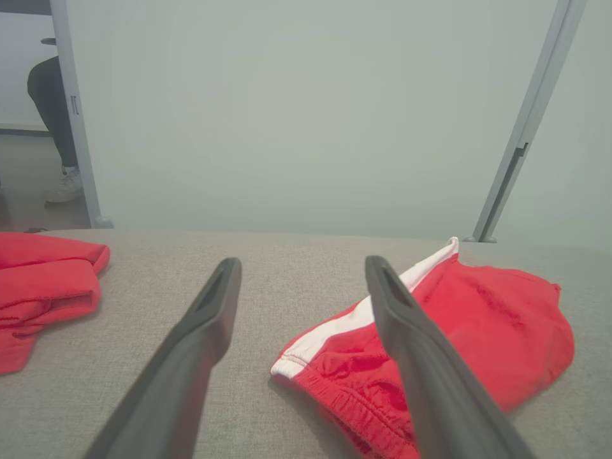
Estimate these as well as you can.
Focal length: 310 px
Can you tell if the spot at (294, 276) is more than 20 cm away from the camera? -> Yes.
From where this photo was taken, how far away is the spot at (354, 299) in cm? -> 31.8 cm.
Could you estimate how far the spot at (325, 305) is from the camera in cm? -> 30.6 cm.
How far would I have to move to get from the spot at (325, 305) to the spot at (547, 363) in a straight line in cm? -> 18.5 cm.
